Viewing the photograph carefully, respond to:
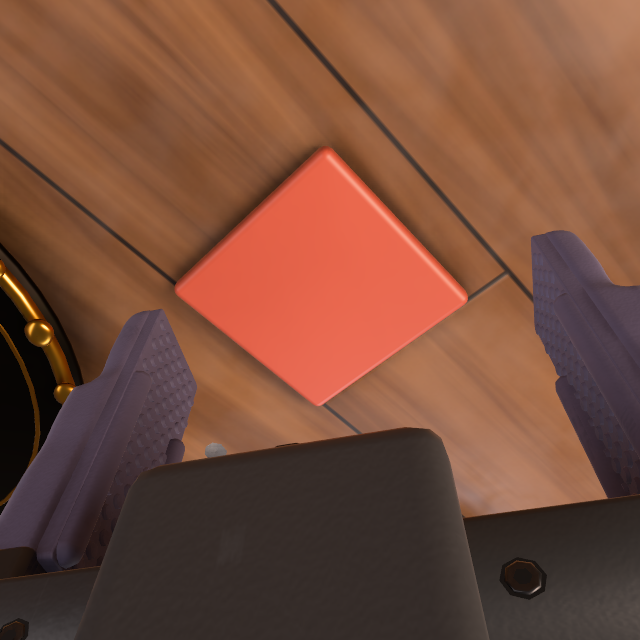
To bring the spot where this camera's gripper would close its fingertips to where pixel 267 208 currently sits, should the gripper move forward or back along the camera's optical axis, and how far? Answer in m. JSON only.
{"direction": "forward", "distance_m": 0.093}

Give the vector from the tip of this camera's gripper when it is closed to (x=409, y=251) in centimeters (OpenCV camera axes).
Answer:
(3.2, -2.9, 10.3)

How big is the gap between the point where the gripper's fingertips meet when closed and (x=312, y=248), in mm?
108

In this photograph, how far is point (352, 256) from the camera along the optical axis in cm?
26.3

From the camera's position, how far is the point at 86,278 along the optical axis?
0.28m

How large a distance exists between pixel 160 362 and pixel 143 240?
5.39 inches

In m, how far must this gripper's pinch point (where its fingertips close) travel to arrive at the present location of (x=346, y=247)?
0.11

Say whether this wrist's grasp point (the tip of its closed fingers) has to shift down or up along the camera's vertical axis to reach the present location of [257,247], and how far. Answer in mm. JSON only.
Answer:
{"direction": "up", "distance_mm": 31}

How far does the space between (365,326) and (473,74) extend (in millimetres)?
118

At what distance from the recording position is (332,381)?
302mm

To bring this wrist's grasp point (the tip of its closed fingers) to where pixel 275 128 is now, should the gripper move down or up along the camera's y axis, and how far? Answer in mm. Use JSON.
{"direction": "up", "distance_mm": 78}

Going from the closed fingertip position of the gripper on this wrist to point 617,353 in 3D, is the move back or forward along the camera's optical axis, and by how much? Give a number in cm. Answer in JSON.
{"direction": "back", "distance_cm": 5.5}

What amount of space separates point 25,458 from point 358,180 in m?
0.23

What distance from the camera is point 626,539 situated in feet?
0.21

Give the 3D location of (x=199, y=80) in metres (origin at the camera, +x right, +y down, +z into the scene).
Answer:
(-0.047, -0.094, 0.233)

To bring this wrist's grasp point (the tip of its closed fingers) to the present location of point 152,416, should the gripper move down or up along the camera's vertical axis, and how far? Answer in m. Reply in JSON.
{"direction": "down", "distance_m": 0.023}

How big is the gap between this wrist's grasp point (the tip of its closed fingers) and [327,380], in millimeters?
147

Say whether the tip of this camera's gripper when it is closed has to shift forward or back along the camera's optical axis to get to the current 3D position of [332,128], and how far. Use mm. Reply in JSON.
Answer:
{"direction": "forward", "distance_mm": 84}

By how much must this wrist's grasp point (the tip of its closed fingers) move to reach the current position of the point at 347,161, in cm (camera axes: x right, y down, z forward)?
(0.4, -6.6, 9.1)

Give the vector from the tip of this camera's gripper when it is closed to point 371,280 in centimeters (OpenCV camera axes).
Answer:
(1.6, -1.7, 11.1)
